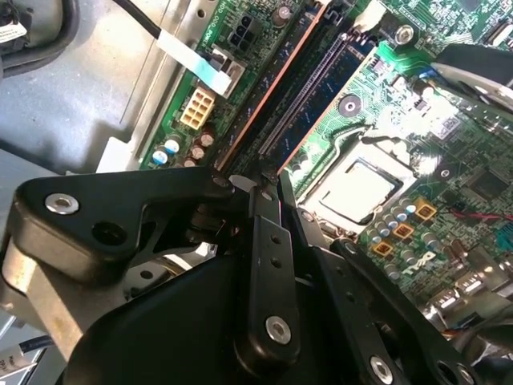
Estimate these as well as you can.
The image puts the square silver processor chip near (367, 180) at a depth of 0.185 metres.
To grasp the square silver processor chip near (367, 180), the gripper must open about 0.055 metres.
